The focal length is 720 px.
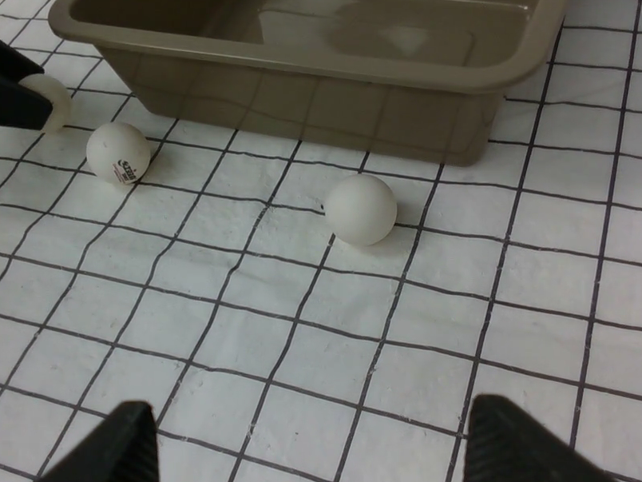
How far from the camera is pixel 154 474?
0.113 metres

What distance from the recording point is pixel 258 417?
353 millimetres

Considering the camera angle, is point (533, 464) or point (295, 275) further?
point (295, 275)

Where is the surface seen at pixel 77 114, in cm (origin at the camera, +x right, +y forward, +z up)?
(-18.1, 53.5, 9.4)

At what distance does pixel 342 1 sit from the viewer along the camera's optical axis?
577mm

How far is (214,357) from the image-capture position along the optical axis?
1.246ft

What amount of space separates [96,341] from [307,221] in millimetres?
140

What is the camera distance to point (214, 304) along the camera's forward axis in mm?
403

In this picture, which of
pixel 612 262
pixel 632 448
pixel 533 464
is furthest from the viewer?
pixel 612 262

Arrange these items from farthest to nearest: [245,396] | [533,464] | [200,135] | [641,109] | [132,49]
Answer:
[200,135], [641,109], [132,49], [245,396], [533,464]

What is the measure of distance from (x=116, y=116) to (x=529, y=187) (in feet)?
0.959

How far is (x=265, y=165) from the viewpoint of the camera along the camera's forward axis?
471mm

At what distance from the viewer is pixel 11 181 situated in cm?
49.8

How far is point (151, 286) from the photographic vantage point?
419 millimetres

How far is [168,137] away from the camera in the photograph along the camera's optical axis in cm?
50.4

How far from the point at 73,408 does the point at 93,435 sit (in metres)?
0.297

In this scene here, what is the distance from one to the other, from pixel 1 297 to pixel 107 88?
0.194 meters

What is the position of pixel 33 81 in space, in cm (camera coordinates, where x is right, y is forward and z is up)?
(-19.5, 48.9, 10.9)

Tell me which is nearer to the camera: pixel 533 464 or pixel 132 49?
pixel 533 464

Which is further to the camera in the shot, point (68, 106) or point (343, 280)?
point (68, 106)

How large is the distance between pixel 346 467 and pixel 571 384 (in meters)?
0.112

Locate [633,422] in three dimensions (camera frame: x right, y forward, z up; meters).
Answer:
(0.139, 0.328, -0.081)

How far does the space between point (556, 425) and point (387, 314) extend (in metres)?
0.098
